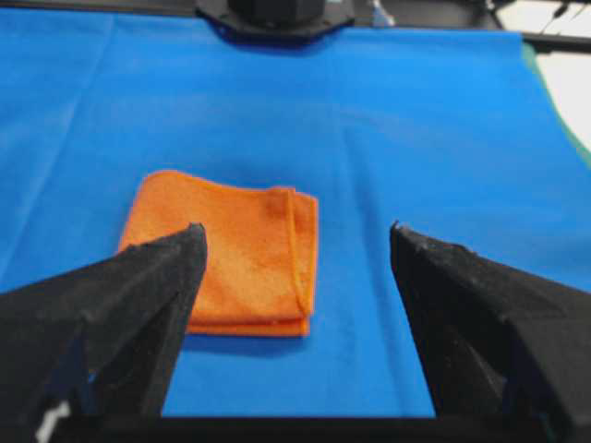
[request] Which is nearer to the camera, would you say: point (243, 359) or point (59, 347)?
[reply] point (59, 347)
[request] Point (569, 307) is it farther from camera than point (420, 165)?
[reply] Nope.
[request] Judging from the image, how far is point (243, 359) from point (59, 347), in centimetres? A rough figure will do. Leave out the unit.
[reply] 31
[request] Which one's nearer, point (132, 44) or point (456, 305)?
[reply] point (456, 305)
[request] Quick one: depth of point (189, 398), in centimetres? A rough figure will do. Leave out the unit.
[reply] 37
